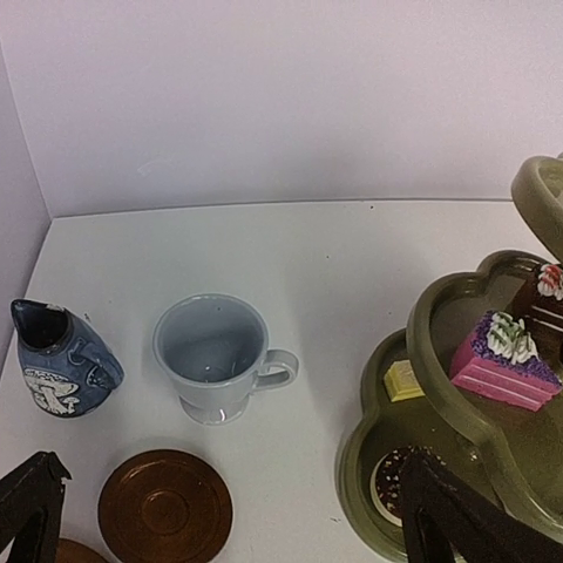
How far must the jaws travel forward to reach the level of the pink slice at <506, 358>, in centimeters? A rough figure will do. Tell me briefly. 9 centimeters along the approach axis.
Aligning with the brown coaster at <164, 507>. Lateral correction? Vertical correction, in centimeters? A rough figure will do. Tell me briefly. Roughly 6 centimeters to the left and 20 centimeters down.
How far back from the lens is the pale blue cup at <214, 358>, in centimeters? A rough figure will do. Tell me briefly. Roughly 35 centimeters from the viewpoint.
Is the dark blue patterned cup at <63, 361> at a distance of less than 15 centimeters from the tips of the gripper fingers? (Y/N) N
What's the camera's distance to the brown coaster at <164, 507>, in centimeters? A rough figure will do. Tell me briefly. Looks like 28 centimeters.
